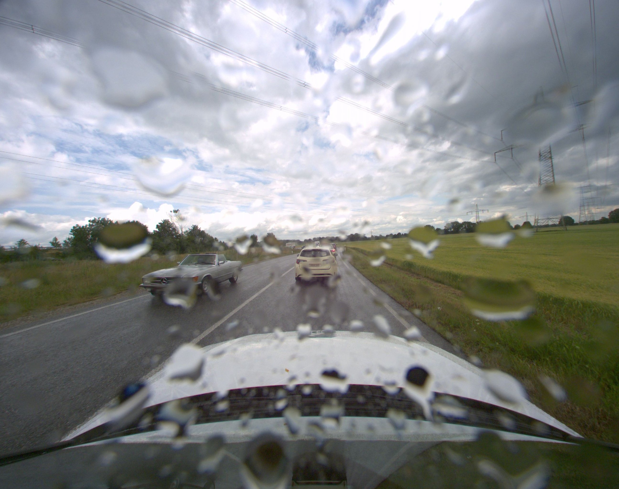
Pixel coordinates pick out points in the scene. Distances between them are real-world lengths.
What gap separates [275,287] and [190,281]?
2.74m

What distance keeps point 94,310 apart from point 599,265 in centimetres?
2165

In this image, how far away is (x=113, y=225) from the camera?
6605 centimetres

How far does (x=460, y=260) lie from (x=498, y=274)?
790 cm

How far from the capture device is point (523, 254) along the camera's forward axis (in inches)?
803

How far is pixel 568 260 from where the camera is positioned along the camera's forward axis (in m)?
15.3

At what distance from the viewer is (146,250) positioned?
65.5 m

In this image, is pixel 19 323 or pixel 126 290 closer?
pixel 19 323

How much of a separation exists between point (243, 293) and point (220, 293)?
0.75 meters

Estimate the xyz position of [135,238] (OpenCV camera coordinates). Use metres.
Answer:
(-52.34, -1.32, 67.85)

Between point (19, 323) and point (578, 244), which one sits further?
point (578, 244)

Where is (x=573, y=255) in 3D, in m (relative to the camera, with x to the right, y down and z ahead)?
(19.78, 0.90, 17.60)

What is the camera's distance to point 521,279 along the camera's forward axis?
30.7ft

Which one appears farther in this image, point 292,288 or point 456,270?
point 456,270

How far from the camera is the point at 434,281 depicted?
12.2 m

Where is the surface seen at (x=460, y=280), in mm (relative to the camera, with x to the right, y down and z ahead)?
(6598, 1653, 10433)

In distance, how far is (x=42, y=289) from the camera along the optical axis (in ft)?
28.9

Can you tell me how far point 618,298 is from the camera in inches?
249

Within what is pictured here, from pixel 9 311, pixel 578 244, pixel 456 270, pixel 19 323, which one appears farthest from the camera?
pixel 578 244

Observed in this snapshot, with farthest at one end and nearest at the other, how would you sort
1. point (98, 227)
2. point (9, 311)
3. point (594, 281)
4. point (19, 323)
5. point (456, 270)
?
point (98, 227) > point (456, 270) > point (594, 281) > point (9, 311) > point (19, 323)

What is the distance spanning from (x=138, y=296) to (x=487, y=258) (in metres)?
21.9

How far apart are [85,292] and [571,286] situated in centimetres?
1719

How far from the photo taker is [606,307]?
5206mm
